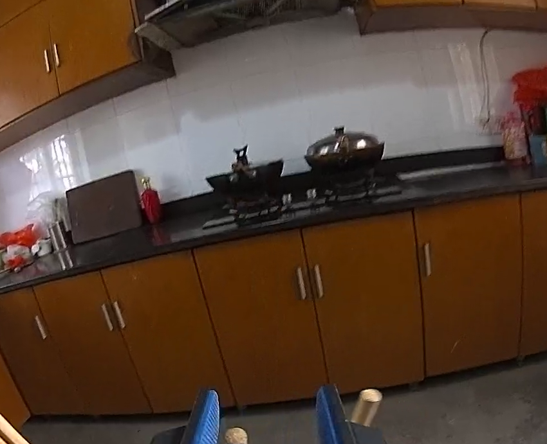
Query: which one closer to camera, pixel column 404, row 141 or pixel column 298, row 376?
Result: pixel column 298, row 376
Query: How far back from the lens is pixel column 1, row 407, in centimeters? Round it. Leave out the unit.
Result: 141
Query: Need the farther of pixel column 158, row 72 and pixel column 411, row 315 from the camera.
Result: pixel column 158, row 72
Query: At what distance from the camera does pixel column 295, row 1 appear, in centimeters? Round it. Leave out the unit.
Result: 147
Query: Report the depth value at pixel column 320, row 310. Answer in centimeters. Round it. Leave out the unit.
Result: 135
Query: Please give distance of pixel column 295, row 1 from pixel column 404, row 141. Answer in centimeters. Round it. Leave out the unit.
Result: 79
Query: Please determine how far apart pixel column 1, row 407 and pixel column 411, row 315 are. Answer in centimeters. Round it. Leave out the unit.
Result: 187
